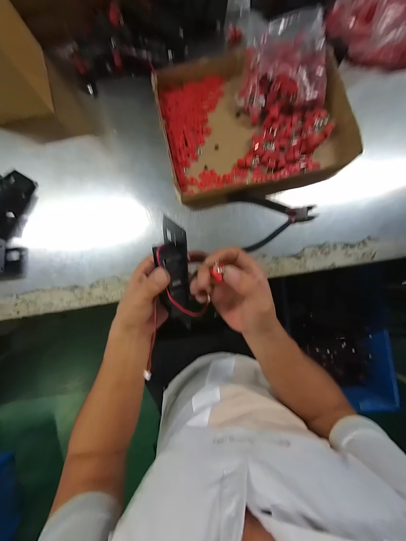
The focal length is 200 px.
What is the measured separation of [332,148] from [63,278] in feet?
1.713

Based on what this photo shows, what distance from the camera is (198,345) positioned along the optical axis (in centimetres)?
54.0

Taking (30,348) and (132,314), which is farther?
(30,348)

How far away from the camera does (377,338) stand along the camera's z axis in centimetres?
82.4

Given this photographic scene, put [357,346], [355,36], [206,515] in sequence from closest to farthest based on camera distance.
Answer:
[206,515]
[355,36]
[357,346]

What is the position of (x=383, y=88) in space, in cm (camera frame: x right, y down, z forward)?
(36.5, -36.9, 40.0)

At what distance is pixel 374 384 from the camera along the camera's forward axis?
0.842 metres

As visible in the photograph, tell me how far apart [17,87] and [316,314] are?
111.7 cm

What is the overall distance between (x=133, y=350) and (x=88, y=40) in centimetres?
54.3

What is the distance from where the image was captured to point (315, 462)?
0.686ft

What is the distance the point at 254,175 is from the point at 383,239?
24.1 centimetres

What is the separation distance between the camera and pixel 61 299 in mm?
328

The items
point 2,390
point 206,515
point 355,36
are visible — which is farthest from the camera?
point 2,390

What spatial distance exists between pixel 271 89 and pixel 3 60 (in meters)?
0.400

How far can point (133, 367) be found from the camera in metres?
0.288

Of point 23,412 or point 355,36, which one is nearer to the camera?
point 355,36

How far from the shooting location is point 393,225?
0.341 meters

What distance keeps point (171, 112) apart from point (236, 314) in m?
0.365

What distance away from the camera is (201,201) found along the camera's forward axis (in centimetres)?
33.9

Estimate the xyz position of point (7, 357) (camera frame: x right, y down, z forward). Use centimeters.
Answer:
(-112.4, 49.7, 114.4)

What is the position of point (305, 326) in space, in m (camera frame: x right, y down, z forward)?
(0.437, 0.235, 0.857)

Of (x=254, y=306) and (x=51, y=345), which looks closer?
(x=254, y=306)

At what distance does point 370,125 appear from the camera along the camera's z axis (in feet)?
1.430
